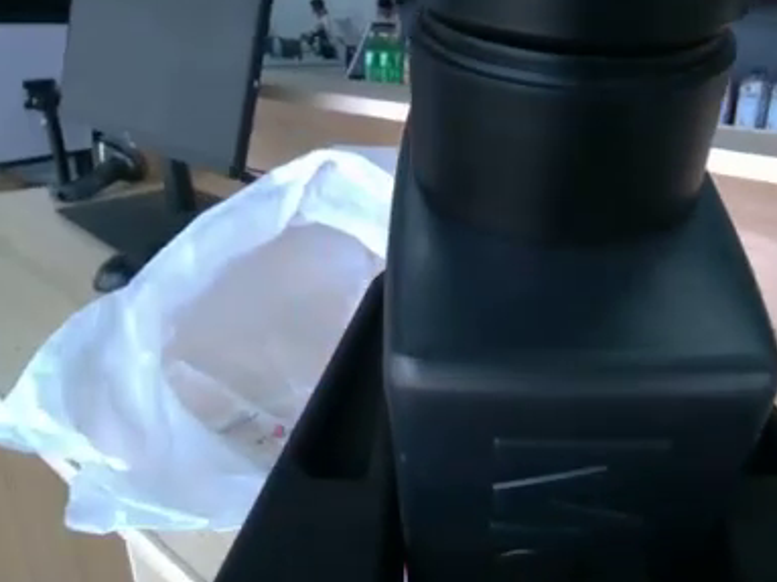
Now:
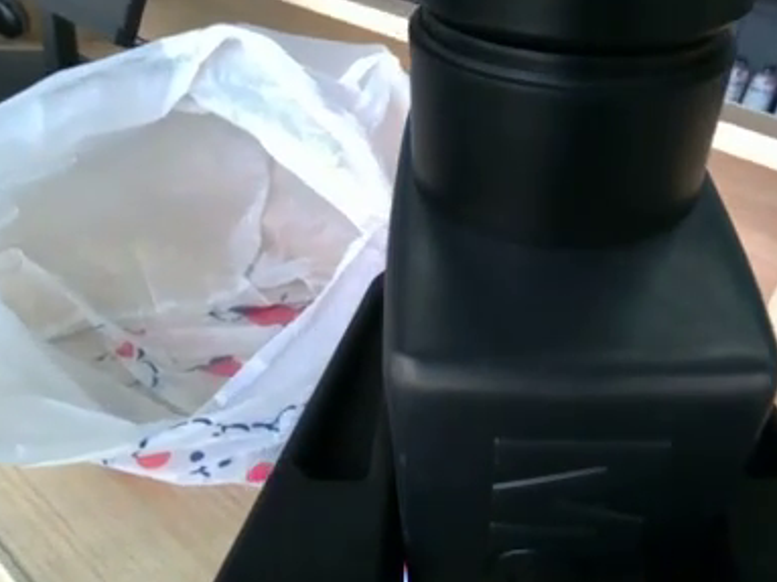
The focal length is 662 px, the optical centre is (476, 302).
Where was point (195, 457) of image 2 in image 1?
hidden
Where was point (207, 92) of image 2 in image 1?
[313, 206]
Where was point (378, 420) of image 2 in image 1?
on the gripper
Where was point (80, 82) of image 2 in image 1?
[216, 218]
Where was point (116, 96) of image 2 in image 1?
[244, 224]
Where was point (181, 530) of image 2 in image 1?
hidden
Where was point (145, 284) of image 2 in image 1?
[283, 375]
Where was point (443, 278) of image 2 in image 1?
on the gripper
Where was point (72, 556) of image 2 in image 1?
out of view
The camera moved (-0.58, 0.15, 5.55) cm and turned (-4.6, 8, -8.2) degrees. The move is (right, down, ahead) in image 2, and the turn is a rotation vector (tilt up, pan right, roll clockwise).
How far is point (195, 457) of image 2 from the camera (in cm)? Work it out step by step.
Match in image 1: hidden, so can't triangulate
Depth ~ 27.8 cm
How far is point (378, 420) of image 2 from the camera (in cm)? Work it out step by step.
Match in image 1: it moves with the camera, so can't triangulate
Depth ~ 8.4 cm
